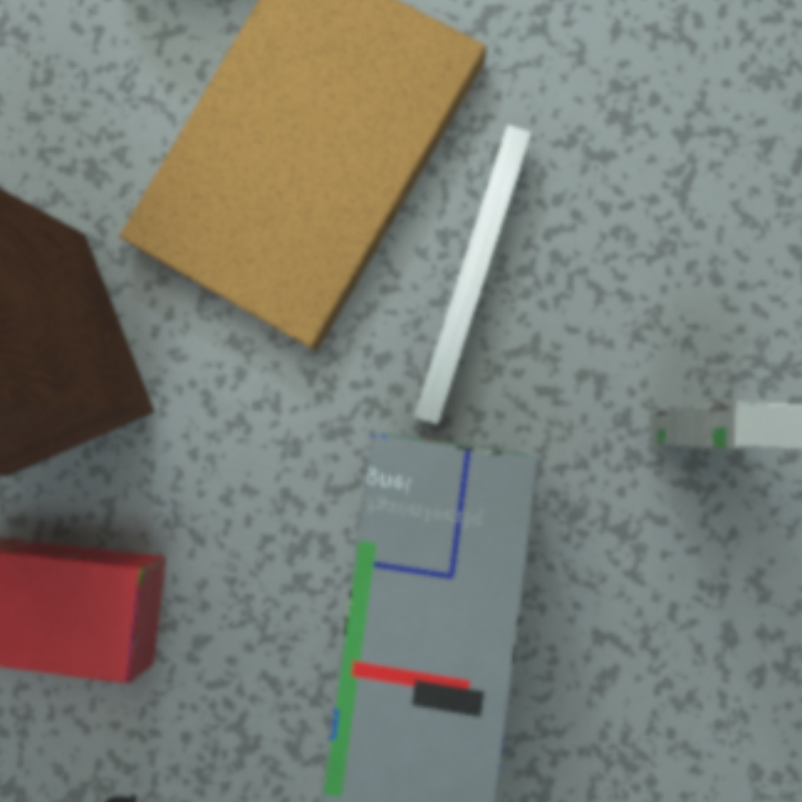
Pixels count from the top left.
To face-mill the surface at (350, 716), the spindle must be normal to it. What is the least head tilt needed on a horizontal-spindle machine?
90 degrees.

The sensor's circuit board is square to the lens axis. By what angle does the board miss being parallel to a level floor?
4 degrees.

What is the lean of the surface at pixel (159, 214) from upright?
90 degrees.

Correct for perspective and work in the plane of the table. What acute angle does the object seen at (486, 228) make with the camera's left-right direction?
72 degrees.

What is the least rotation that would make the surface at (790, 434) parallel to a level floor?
1 degree.

